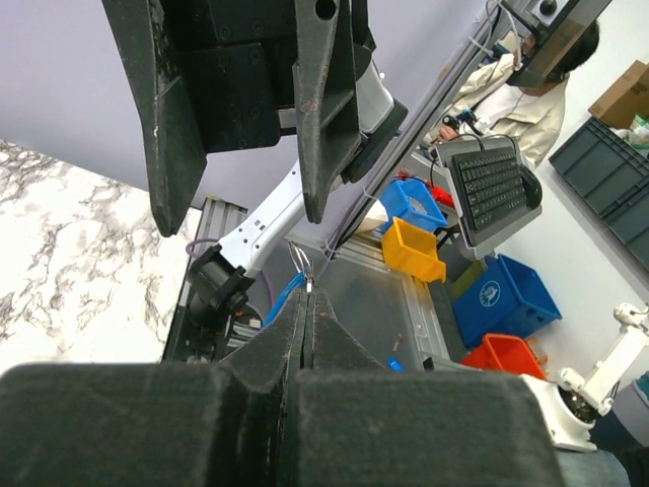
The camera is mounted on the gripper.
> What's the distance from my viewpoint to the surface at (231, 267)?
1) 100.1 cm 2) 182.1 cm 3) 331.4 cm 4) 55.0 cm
4)
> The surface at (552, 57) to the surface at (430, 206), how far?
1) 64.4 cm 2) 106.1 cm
1)
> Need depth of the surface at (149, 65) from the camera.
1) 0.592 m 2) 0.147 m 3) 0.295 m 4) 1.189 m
2)
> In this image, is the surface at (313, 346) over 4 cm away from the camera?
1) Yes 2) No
1)
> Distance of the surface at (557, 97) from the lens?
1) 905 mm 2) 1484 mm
2)
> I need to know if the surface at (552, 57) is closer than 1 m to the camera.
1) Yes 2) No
1)
